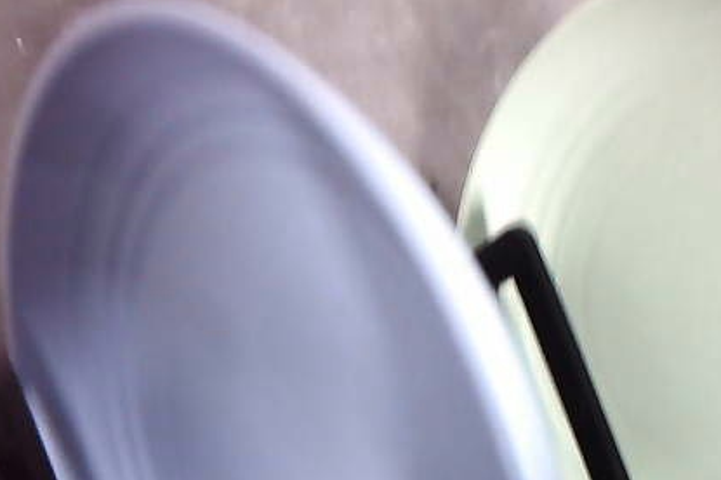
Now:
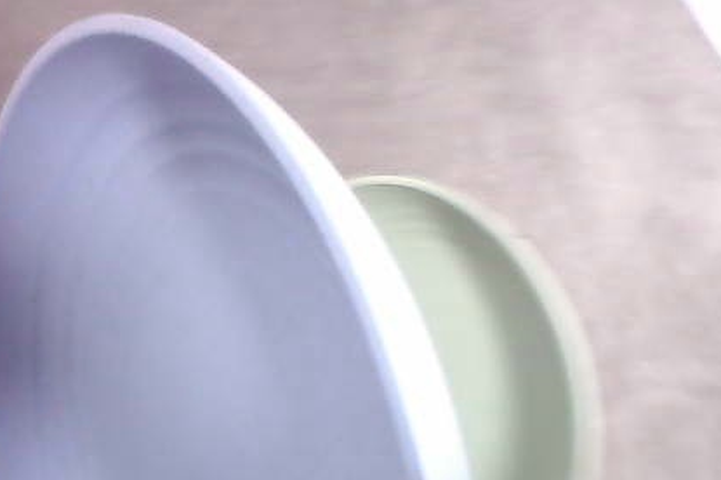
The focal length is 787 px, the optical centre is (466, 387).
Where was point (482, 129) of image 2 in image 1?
out of view
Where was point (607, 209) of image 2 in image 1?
out of view
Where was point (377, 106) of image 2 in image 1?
out of view
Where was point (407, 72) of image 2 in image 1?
out of view
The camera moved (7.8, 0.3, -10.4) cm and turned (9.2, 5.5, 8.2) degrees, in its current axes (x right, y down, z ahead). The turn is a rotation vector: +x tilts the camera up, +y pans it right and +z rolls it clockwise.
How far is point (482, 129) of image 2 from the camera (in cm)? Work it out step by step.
In image 1: out of view, so can't triangulate
Depth by eye ≈ 60.2 cm
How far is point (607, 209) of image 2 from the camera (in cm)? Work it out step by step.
In image 1: out of view, so can't triangulate
Depth by eye ≈ 62.8 cm
